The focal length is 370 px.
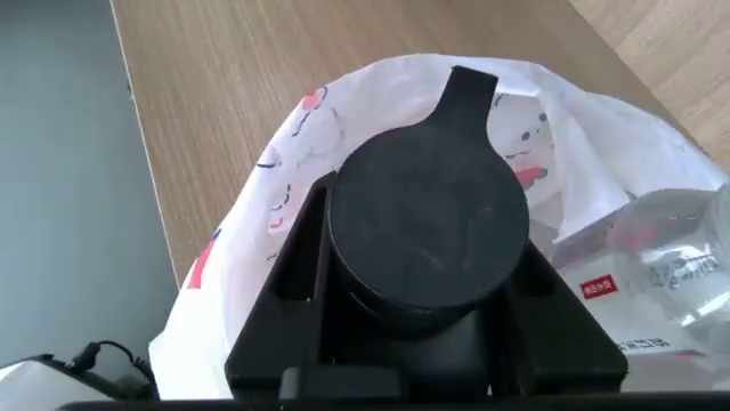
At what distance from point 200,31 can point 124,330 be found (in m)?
0.760

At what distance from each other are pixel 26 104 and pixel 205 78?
3.610 feet

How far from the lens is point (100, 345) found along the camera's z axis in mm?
762

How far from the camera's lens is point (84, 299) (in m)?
0.847

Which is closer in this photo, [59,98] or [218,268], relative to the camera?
[218,268]

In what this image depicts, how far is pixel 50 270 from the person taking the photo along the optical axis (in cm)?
86.8

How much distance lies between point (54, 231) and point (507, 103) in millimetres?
1093

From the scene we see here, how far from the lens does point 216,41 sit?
340mm

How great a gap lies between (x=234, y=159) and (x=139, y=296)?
750mm

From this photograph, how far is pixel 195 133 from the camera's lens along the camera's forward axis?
0.297 meters

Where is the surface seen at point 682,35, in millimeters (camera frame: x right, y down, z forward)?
(282, -147, 327)

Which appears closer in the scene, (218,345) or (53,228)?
(218,345)

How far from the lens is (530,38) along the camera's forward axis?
0.387 meters

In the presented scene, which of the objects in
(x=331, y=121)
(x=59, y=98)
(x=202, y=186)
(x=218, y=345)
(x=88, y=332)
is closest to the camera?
(x=218, y=345)

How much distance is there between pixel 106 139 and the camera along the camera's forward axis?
1023mm

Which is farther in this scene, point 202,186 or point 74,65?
point 74,65

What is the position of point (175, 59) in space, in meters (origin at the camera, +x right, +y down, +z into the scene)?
(-0.164, -0.125, 0.326)

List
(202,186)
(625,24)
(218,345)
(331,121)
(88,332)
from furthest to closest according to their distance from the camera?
(88,332), (625,24), (202,186), (331,121), (218,345)

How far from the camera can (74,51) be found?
3.732ft

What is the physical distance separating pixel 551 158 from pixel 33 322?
1069 millimetres

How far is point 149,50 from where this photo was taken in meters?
0.328

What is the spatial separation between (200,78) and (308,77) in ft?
0.303

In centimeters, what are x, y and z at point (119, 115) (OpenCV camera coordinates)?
(-69.4, -24.8, 105.8)
